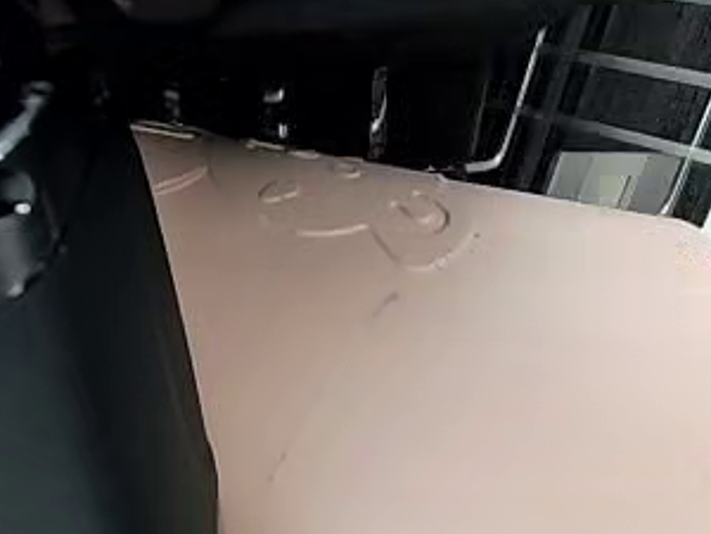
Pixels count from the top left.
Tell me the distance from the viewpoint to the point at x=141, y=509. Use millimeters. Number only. 69
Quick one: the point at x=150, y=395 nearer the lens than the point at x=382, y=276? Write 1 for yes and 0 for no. 1
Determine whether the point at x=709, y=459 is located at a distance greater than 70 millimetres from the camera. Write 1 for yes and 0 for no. 1
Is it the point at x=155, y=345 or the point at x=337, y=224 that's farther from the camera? point at x=337, y=224
